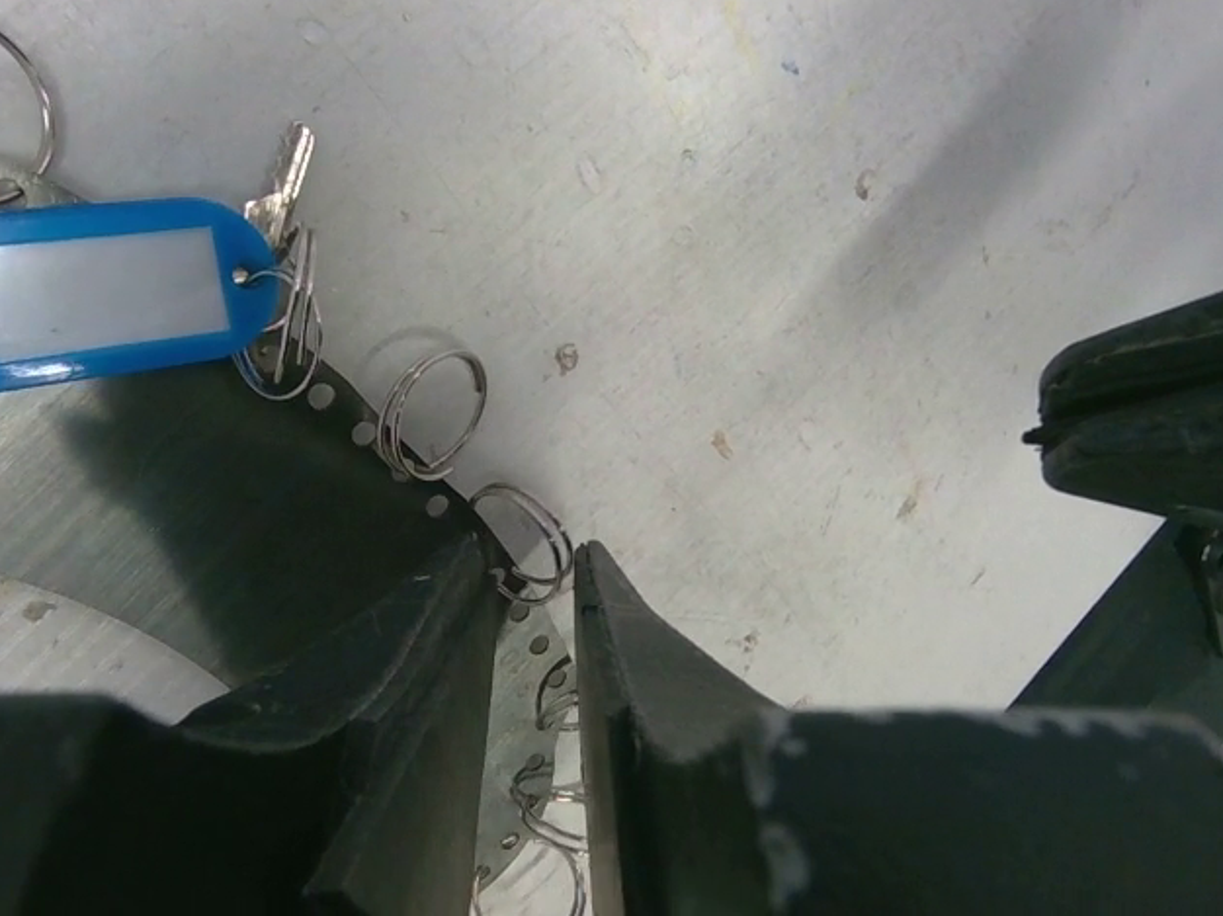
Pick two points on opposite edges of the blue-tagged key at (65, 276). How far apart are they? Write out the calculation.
Real span ≈ 2.2 cm
Edges: (59, 208), (74, 377)
Span in pixels = √((74 − 59)² + (377 − 208)²) = 170 px
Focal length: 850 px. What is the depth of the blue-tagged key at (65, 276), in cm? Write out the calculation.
Distance = focal length × real span ÷ span in pixels = 850 × 2.2 ÷ 170 = 11.0 cm
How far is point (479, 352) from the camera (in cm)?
14.8
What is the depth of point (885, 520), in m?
0.210
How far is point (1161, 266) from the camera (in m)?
0.237
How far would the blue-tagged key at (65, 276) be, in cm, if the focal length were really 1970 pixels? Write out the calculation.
Distance = focal length × real span ÷ span in pixels = 1970 × 2.2 ÷ 170 = 25.5 cm
